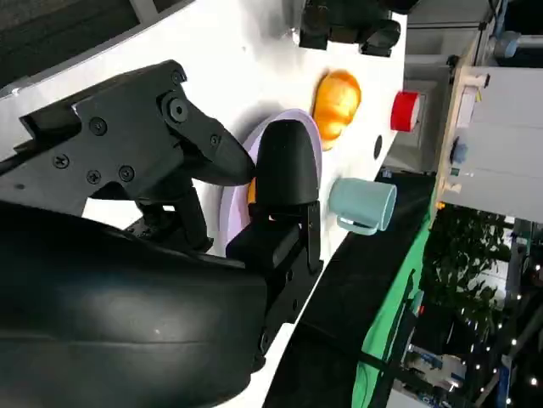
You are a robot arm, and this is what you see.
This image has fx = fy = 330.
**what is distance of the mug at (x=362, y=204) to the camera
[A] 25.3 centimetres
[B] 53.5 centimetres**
[B]

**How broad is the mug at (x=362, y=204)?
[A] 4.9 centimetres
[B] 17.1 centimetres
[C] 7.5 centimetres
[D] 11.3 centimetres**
[D]

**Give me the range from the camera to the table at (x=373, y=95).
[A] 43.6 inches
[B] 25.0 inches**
[B]

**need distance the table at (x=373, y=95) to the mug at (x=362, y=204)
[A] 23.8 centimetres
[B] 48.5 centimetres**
[A]

